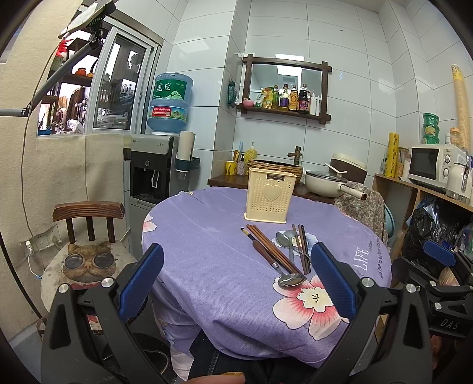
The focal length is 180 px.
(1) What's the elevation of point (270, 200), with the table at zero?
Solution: 66 mm.
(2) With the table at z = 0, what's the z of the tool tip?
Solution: 147 mm.
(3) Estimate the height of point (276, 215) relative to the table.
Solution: 20 mm.
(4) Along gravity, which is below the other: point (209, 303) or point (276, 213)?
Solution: Point (209, 303).
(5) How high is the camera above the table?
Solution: 212 mm.
